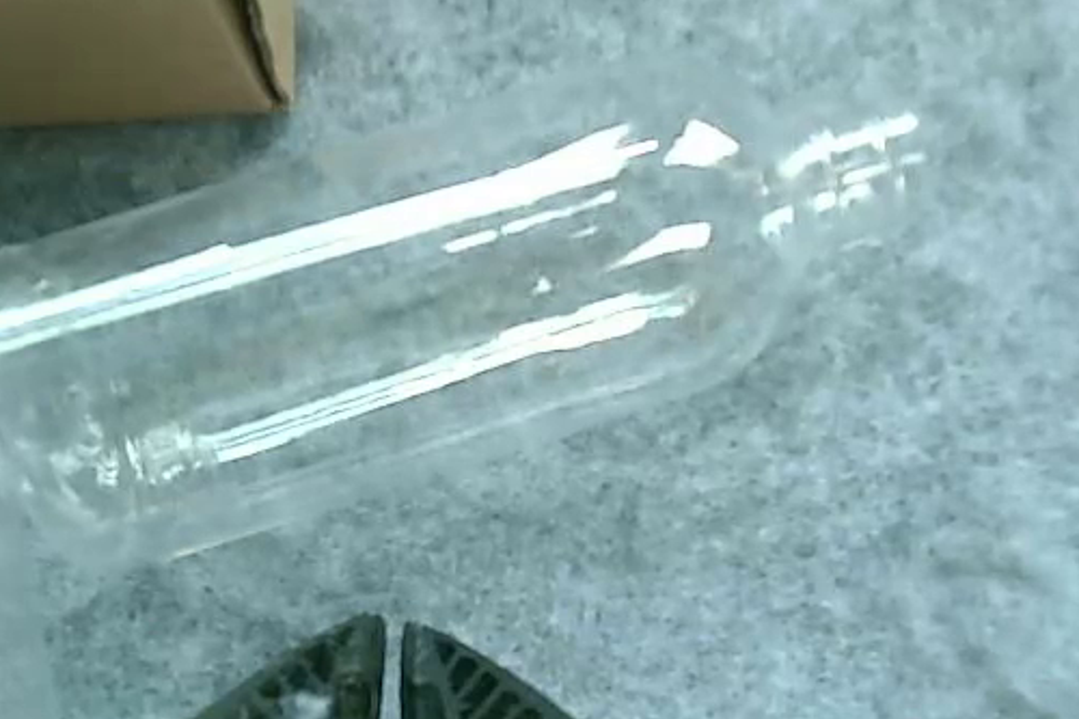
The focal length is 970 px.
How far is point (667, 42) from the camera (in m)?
0.146
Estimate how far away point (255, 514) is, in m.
0.140
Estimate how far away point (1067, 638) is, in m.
0.132
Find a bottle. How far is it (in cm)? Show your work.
Pixel: (210, 363)
Endpoints: (409, 132), (508, 445)
Size in pixels = sqrt((508 - 409)^2 + (445 - 132)^2) = 328 px
Physical size ≈ 5.0 cm
Depth = focal length * physical size / size in pixels = 970 * 5.0 / 328 = 14.8 cm
